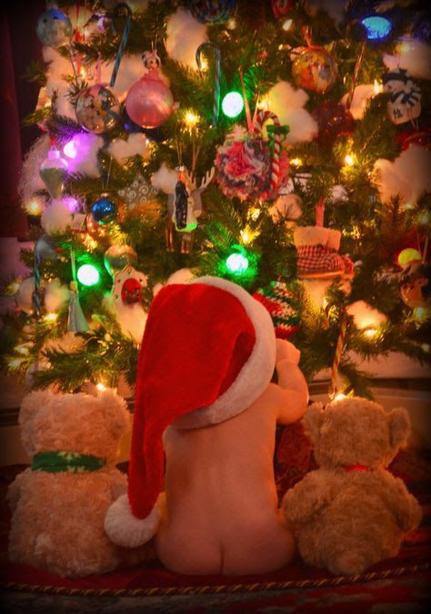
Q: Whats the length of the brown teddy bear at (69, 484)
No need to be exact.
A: 0.3 metres
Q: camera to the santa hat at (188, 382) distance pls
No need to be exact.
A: 1.3 metres
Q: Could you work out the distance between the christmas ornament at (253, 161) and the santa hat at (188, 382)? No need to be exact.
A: 0.5 metres
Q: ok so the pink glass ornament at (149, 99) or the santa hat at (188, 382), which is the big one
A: the santa hat
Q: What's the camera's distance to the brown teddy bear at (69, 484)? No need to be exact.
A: 1.4 metres
